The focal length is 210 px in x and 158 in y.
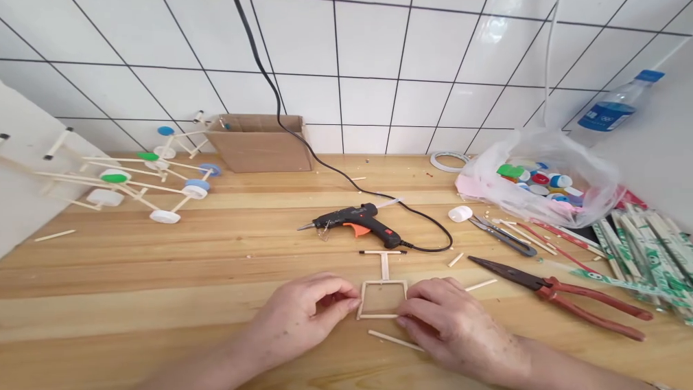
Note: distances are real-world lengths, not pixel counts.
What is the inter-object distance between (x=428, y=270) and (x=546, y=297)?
14.6 centimetres

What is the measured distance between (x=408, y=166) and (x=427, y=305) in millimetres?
362

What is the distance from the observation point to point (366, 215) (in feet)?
1.06

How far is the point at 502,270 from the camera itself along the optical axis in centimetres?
24.8

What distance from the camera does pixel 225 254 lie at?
0.31 m

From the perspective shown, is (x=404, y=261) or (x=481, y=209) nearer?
(x=404, y=261)

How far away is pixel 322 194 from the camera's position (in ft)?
1.32

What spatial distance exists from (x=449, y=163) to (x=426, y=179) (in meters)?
0.10

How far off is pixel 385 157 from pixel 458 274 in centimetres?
35.8

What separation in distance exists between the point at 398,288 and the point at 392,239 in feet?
0.27

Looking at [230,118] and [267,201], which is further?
[230,118]

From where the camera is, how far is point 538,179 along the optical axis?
0.40 metres

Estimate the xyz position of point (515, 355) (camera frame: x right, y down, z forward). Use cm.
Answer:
(13.9, 17.5, 13.9)

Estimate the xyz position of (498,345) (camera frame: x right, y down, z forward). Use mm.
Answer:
(125, 164, 142)

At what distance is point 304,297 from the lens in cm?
17.7

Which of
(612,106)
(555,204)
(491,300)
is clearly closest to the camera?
(491,300)

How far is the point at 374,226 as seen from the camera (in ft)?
1.01

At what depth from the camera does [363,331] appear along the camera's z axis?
210mm

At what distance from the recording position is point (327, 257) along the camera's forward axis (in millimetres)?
292

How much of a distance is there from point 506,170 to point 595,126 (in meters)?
0.18

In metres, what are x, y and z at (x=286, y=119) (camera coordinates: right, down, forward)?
(-0.106, -0.182, 0.445)

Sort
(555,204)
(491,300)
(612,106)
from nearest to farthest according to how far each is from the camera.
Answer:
(491,300) → (555,204) → (612,106)

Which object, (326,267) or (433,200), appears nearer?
(326,267)
